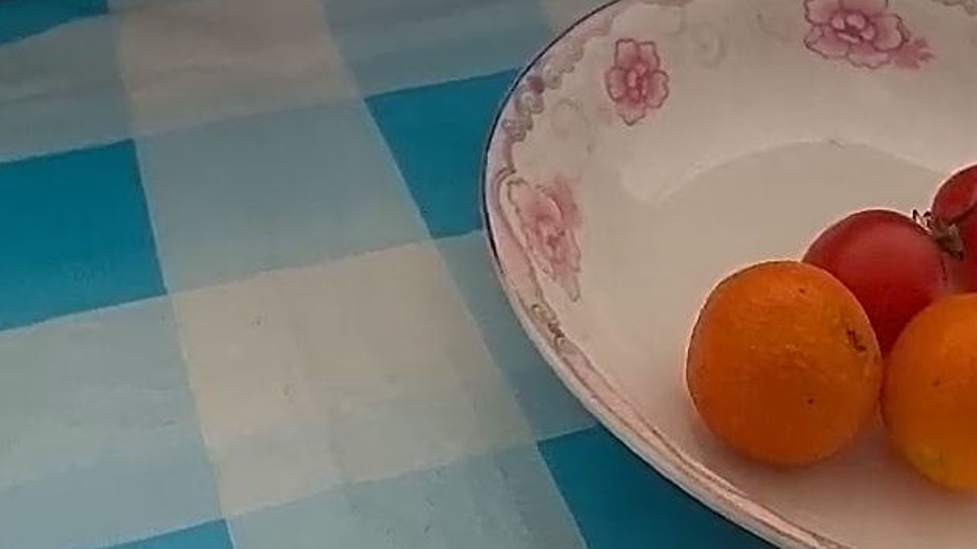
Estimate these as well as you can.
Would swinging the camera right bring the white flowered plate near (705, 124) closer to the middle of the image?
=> Yes.
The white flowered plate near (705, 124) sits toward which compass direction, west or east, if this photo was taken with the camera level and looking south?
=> West.
